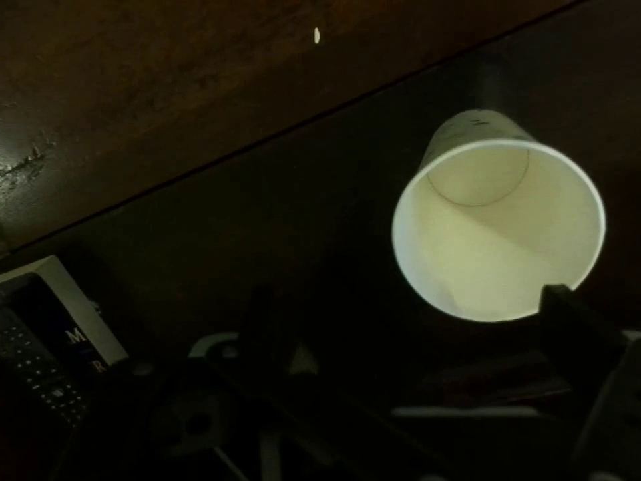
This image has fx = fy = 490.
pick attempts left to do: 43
From the camera's viewpoint, is the point at (278, 88) closer in than the point at (1, 250)? (yes/no) -> yes
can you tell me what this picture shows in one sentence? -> a white paper cup lies on its side or tilted on a dark wooden surface, with black gripper parts along the bottom and a dark object with light lettering at the left edge.
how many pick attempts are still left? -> there are 43 pick attempts left.
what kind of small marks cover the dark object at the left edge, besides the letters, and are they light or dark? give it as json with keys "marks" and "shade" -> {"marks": "dots", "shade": "light"}
I want to know how far the point located at (32, 364) is from the camera. Tell me briefly. -> About 41.4 centimetres.
Quick check: how far is the point located at (32, 364) from the point at (211, 39)? Tell me briefly. -> Approximately 30.9 centimetres.
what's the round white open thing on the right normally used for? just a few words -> holding drinks
